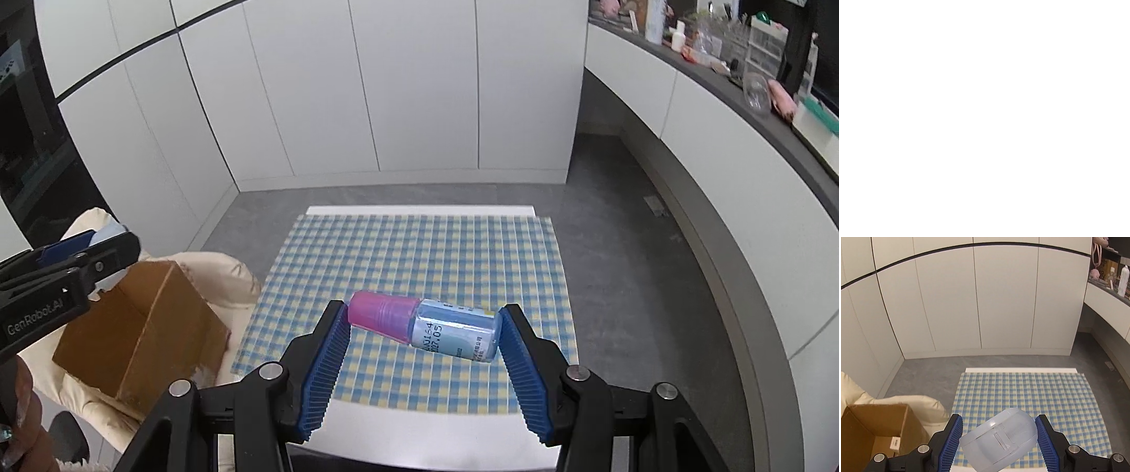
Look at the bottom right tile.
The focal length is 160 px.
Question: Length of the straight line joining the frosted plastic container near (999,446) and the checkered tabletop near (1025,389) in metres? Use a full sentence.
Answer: The vector from the frosted plastic container near (999,446) to the checkered tabletop near (1025,389) has a length of 0.561 m.

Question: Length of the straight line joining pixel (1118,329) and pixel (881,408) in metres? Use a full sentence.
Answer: The vector from pixel (1118,329) to pixel (881,408) has a length of 1.234 m.

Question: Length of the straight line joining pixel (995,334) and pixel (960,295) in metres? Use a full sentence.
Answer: The vector from pixel (995,334) to pixel (960,295) has a length of 0.477 m.

